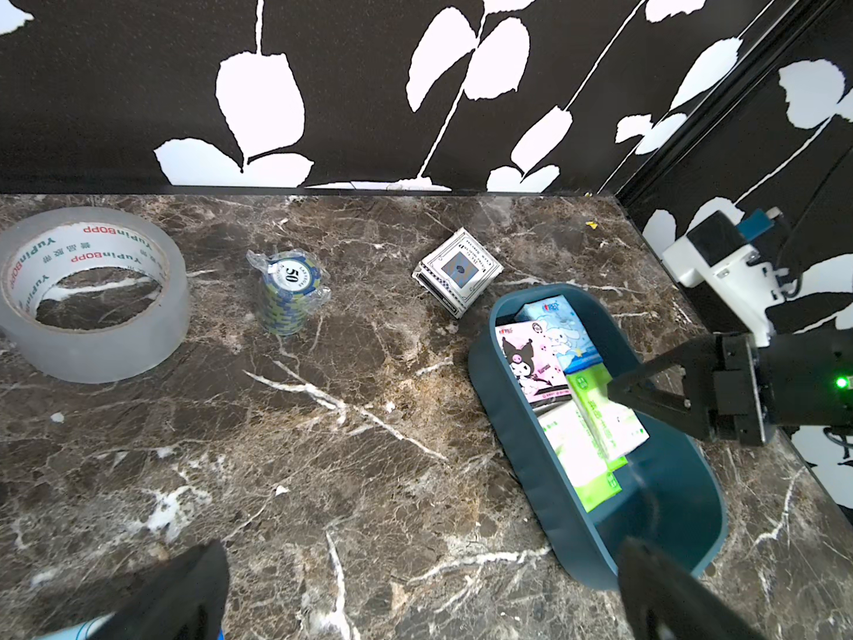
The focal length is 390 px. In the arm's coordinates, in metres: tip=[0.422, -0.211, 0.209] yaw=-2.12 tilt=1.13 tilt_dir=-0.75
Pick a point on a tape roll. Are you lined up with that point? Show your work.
Tape roll: at (80, 290)
Where the gripper would land if it went straight down: (306, 608)
Gap right in the picture ~ -0.186 m
Gap up in the picture ~ 0.170 m
Picture right, in the arm's axes = (cos(yaw), sin(yaw)) = (cos(-2.12), sin(-2.12)) = (-0.522, -0.853)
Picture up, in the arm's axes = (-sin(yaw), cos(yaw)) = (0.853, -0.522)
Move = gap right * picture right + gap up * picture up = -0.186 * (-0.522, -0.853) + 0.170 * (0.853, -0.522) = (0.242, 0.070) m
Goal = tip + move = (0.422, -0.211) + (0.242, 0.070) = (0.664, -0.141) m
Distance to move = sqrt(0.242**2 + 0.070**2) = 0.252 m
Lined up (within 0.02 m)? 0.252 >= 0.02, so no
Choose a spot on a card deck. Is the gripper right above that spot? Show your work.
Card deck: at (460, 269)
Where the gripper would land if it went straight down: (306, 608)
Gap right in the picture ~ 0.103 m
Gap up in the picture ~ 0.282 m
Picture right, in the arm's axes = (cos(yaw), sin(yaw)) = (cos(-2.12), sin(-2.12)) = (-0.522, -0.853)
Picture up, in the arm's axes = (-sin(yaw), cos(yaw)) = (0.853, -0.522)
Move = gap right * picture right + gap up * picture up = 0.103 * (-0.522, -0.853) + 0.282 * (0.853, -0.522) = (0.187, -0.235) m
Goal = tip + move = (0.422, -0.211) + (0.187, -0.235) = (0.609, -0.446) m
Distance to move = sqrt(0.187**2 + (-0.235)**2) = 0.300 m
Lined up (within 0.02 m)? 0.300 >= 0.02, so no
